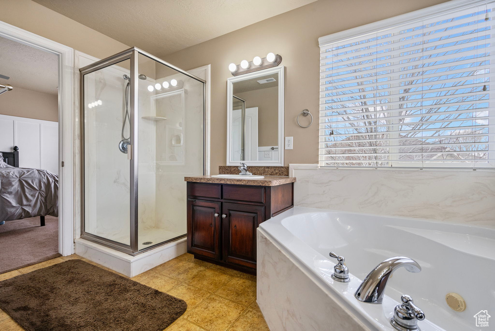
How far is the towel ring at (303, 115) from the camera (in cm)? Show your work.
Edges: (304, 108), (304, 128)
Actual size ≈ 17.6 cm
Size in the image = 128 - 108 = 20 px
Focal length ≈ 240 px
Distance = focal length × actual size / size in the image = 240 × 17.6 / 20 = 211.2 cm
